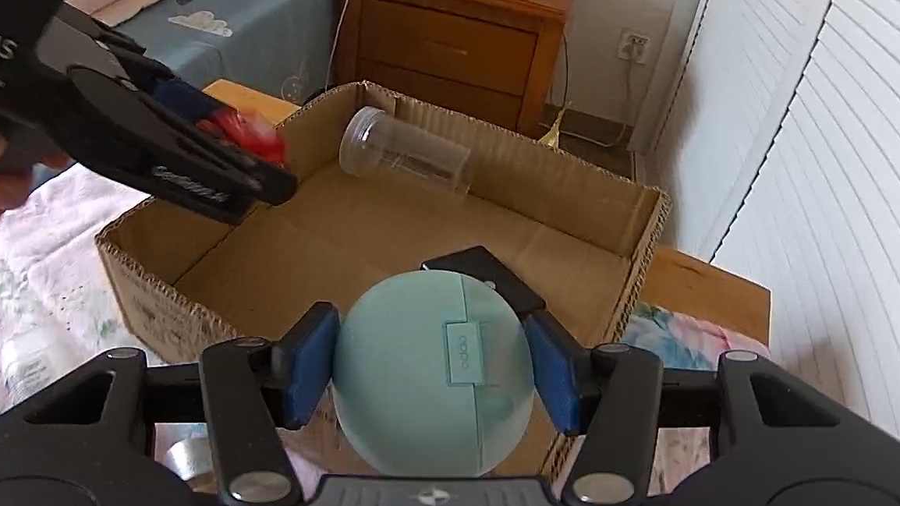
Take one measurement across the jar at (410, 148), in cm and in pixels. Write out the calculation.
Real size ~ 9.2 cm
Edges: (342, 137), (469, 159)
Size in pixels = sqrt((469 - 342)**2 + (159 - 137)**2) = 129 px
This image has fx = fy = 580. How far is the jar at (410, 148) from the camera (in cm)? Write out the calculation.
Distance = focal length * real size / size in pixels = 580 * 9.2 / 129 = 41.4 cm
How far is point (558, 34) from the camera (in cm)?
111.0
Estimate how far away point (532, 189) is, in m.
0.417
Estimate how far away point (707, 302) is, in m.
0.392
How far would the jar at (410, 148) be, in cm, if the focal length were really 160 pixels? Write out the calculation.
Distance = focal length * real size / size in pixels = 160 * 9.2 / 129 = 11.4 cm
